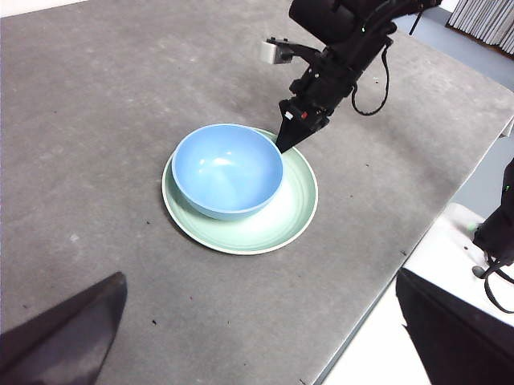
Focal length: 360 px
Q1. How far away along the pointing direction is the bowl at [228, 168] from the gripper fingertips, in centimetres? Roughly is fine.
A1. Roughly 39 cm.

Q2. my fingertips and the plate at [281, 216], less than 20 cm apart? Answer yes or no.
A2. No

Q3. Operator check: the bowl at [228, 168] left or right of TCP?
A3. Going by the photo, left.

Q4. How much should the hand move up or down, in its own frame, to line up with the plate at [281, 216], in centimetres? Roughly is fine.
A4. It's 13 cm down in the gripper's frame.

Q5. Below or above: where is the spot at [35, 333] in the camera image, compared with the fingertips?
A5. In the camera image, the spot at [35, 333] is below the fingertips.

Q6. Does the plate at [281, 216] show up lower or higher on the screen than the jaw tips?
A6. The plate at [281, 216] is higher in the camera image.

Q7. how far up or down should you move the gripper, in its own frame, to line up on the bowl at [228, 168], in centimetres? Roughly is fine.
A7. It's 8 cm down.

